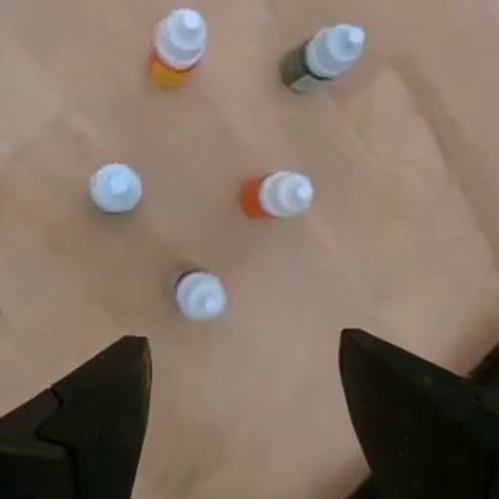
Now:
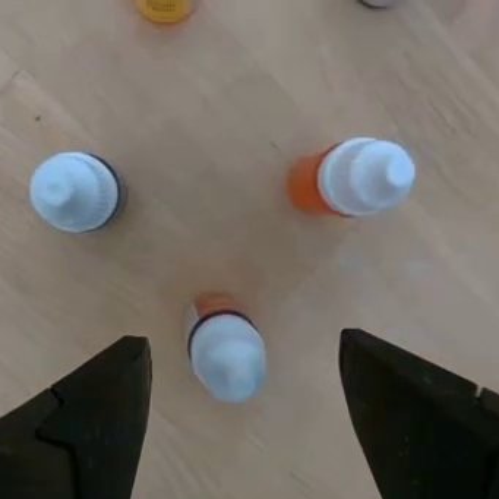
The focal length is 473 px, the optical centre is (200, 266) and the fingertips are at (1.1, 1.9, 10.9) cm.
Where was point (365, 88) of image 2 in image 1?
[289, 141]
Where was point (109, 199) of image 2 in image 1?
[136, 193]
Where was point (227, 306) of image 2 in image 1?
[198, 270]
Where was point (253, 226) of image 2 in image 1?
[216, 221]
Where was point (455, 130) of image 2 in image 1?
[341, 172]
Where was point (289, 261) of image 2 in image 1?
[237, 245]
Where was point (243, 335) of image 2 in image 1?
[213, 282]
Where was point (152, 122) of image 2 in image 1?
[155, 148]
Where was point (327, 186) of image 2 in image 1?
[263, 197]
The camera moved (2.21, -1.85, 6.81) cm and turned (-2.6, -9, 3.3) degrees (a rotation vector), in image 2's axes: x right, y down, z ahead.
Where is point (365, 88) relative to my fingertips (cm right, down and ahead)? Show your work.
Match in image 1: (289, 141)
Lens distortion: small
With the camera's turn undone = (289, 141) rotated by (2.6, 9, -3.3) degrees = (362, 104)
Disparity in y = 104 − 88 = 16 px
Pixels from centre = 104 − 266 = -162 px
Depth = (focal length × move down − pixels from centre × move ahead) / disparity = (473 × (-1.85) − (-162) × 6.81) / 16 = (-875.05 − (-1103.22)) / 16 = 228.17 / 16 = 14.3 cm
Right of the camera = (x − centre x) × depth / focal length = (365 − 200) × 14.3 / 473 = 5.0 cm
Down from the camera = (y − centre y) × depth / focal length = (88 − 266) × 14.3 / 473 = -5.4 cm
From the fingertips = (right, down, depth) − fingertips = (5.0, -5.4, 14.3) − (1.1, 1.9, 10.9) = (3.9, -7.3, 3.4) cm
Is that point where the fingertips would close? no
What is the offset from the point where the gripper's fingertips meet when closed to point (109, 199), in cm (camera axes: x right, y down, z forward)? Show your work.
Match in image 1: (136, 193)
Lens distortion: small
With the camera's turn undone = (136, 193) rotated by (2.6, 9, -3.3) degrees = (206, 173)
Disparity in x = 206 − 109 = 97 px
Pixels from centre = 206 − 200 = 6 px
Depth = (focal length × move right − pixels from centre × move ahead) / disparity = (473 × 2.21 − 6 × 6.81) / 97 = (1045.33 − 40.86) / 97 = 1004.47 / 97 = 10.4 cm
Right of the camera = (x − centre x) × depth / focal length = (109 − 200) × 10.4 / 473 = -2.0 cm
Down from the camera = (y − centre y) × depth / focal length = (199 − 266) × 10.4 / 473 = -1.5 cm
From the fingertips = (right, down, depth) − fingertips = (-2.0, -1.5, 10.4) − (1.1, 1.9, 10.9) = (-3.1, -3.4, -0.5) cm
Is that point where the fingertips would close? no
